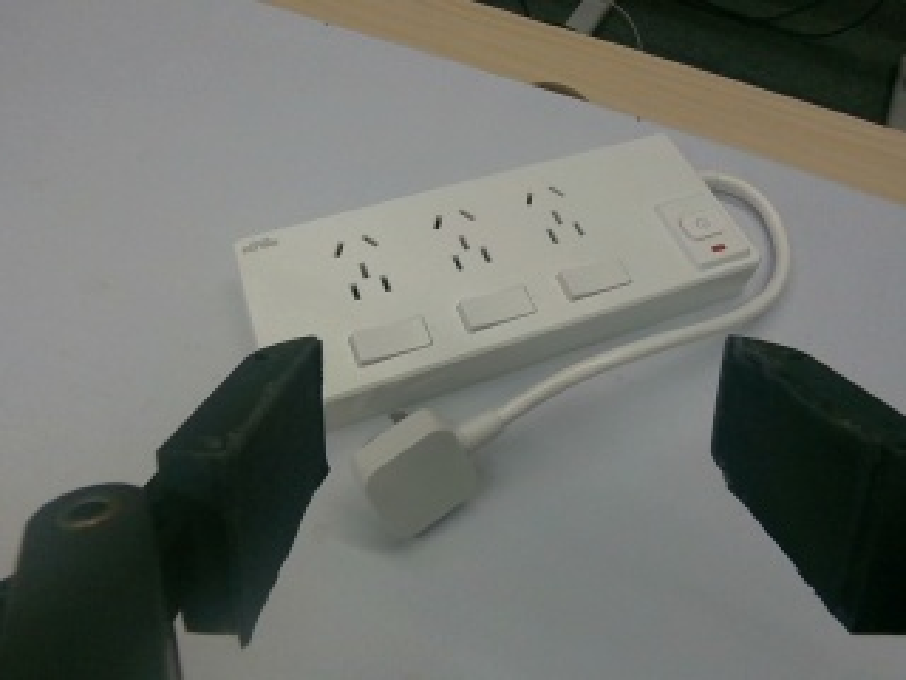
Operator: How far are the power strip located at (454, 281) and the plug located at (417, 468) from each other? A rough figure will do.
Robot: 8 cm
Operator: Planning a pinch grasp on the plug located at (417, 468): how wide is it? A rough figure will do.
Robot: 4 cm
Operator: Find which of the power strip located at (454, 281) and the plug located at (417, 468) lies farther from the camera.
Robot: the power strip
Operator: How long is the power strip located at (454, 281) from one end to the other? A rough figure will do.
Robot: 21 cm
